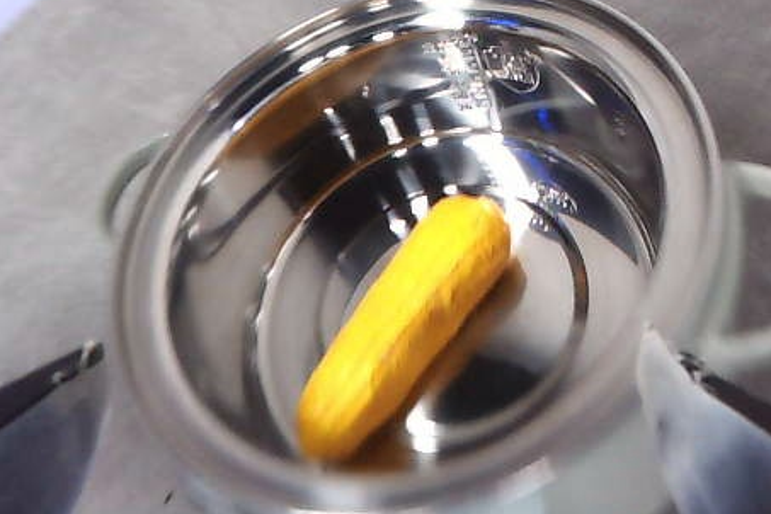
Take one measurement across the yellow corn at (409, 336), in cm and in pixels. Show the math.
True span ≈ 4.3 cm
Endpoints: (360, 300), (438, 358)
Span in pixels = sqrt((438 - 360)^2 + (358 - 300)^2) = 97 px
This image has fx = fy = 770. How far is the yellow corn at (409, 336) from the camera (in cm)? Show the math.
Distance from the camera = focal length * true span / span in pixels = 770 * 4.3 / 97 = 34.1 cm
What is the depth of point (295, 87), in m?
0.364
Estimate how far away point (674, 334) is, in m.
0.230
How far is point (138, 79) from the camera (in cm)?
61.7
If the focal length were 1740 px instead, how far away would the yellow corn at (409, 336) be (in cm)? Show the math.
Distance from the camera = focal length * true span / span in pixels = 1740 * 4.3 / 97 = 77.1 cm
